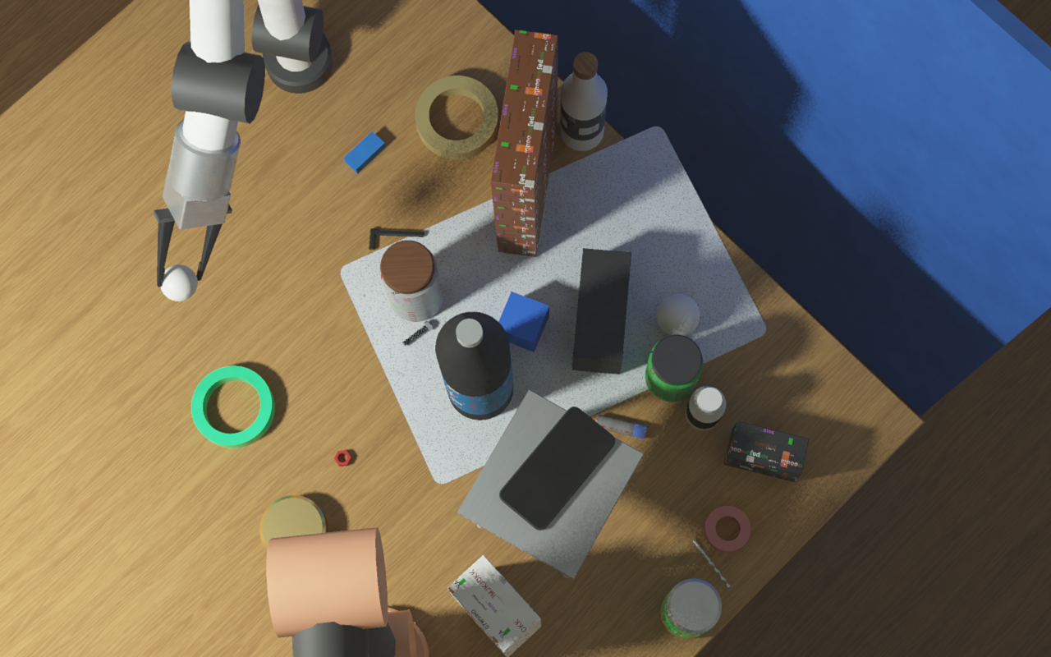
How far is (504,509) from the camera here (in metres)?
1.916

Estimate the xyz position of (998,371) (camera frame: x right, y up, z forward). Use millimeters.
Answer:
(830, -76, 2822)

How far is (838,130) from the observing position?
2188mm

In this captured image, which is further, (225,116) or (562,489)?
(562,489)

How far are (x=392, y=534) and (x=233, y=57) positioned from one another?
70.9cm

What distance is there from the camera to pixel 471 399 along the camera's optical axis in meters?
1.983

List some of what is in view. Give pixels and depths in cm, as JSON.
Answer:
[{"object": "phone", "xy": [557, 468], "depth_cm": 191.8}, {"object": "box", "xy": [525, 142], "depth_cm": 190.2}]

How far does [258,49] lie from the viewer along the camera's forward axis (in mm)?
2130

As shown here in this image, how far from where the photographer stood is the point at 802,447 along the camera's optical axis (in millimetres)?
2036

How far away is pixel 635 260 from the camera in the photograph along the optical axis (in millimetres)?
2166

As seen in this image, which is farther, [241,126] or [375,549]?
[241,126]

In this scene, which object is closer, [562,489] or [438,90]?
[562,489]

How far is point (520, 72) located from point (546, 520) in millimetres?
534

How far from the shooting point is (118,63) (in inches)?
88.47

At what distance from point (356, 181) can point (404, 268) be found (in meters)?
0.240

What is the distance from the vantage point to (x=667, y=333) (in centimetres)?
210.9

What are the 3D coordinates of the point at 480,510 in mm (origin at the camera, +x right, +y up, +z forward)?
(-53, -217, 1916)

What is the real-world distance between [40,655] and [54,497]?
0.203 metres
